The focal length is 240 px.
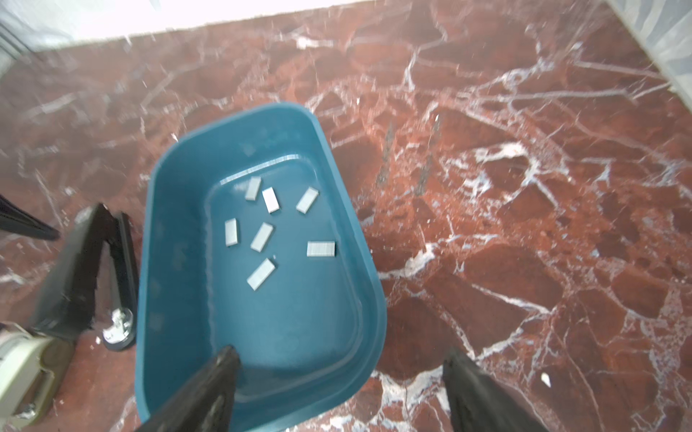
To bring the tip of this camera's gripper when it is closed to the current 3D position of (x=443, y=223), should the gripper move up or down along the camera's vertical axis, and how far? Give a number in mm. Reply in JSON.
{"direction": "up", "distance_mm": 45}

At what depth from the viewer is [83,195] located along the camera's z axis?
0.327 m

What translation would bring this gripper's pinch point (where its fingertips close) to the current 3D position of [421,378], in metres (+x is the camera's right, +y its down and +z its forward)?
(0.066, 0.065, 0.092)

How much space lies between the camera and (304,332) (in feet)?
0.684

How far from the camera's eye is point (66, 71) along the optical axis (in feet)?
1.577

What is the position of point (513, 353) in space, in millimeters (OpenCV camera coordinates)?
(134, 97, 185)

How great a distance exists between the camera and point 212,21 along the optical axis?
479 mm

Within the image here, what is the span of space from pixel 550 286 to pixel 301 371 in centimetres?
21.4

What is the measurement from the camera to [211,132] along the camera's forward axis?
0.248m

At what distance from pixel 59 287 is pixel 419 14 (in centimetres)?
53.3

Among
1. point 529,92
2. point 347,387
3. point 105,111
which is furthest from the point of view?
point 105,111

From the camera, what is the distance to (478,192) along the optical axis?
244mm

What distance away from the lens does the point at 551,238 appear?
0.216 m

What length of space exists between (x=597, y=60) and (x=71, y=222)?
2.226 feet

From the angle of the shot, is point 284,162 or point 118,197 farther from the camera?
point 118,197

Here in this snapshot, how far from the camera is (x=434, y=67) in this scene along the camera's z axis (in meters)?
0.330

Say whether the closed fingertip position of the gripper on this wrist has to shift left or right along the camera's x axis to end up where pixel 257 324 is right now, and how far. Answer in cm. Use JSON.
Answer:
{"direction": "left", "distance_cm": 6.9}

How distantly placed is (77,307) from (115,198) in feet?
0.581

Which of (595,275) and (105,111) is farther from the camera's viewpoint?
(105,111)

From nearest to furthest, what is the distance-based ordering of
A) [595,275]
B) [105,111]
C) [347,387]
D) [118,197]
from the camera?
[347,387] < [595,275] < [118,197] < [105,111]

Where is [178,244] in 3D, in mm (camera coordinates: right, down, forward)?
(-146, 23, 224)

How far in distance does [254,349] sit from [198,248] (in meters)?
0.111

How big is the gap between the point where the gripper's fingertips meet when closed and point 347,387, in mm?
54

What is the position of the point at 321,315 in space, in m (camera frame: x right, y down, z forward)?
(-0.013, 0.079, 0.211)

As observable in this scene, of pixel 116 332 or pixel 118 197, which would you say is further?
pixel 118 197

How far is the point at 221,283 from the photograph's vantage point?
0.239 m

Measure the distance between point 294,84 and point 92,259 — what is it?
30.5cm
